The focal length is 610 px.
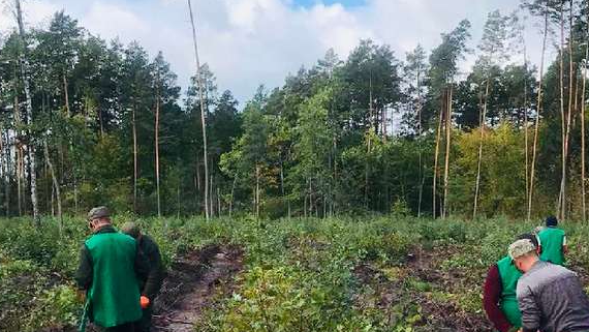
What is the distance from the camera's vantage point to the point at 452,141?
44.6 m

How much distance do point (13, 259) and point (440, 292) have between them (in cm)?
806

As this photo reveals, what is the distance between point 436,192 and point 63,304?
4015cm

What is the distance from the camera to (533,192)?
135 feet

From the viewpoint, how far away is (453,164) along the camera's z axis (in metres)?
43.4

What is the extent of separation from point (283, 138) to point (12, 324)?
3571 centimetres

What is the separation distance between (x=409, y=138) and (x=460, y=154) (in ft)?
25.4

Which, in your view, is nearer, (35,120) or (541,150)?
(35,120)

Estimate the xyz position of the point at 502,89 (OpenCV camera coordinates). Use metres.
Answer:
(15.47, -5.68, 45.32)

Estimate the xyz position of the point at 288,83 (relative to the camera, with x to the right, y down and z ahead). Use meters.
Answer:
(-0.46, -6.71, 49.68)

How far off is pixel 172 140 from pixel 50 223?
83.3ft

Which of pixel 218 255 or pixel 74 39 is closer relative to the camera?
pixel 218 255

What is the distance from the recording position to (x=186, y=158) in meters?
49.2

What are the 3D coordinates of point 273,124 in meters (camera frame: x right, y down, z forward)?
(-1.49, -2.92, 43.19)

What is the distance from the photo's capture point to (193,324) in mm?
8234

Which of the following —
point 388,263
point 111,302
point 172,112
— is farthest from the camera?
point 172,112

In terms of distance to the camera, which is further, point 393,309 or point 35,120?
point 35,120

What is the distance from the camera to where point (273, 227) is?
20.3m

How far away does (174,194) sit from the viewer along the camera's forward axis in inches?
1886

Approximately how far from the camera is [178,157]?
47.2 meters

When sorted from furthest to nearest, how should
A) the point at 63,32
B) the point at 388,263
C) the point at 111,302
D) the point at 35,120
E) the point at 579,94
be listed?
the point at 579,94
the point at 63,32
the point at 35,120
the point at 388,263
the point at 111,302

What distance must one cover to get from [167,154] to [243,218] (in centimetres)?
2386

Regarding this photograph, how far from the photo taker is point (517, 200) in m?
41.1
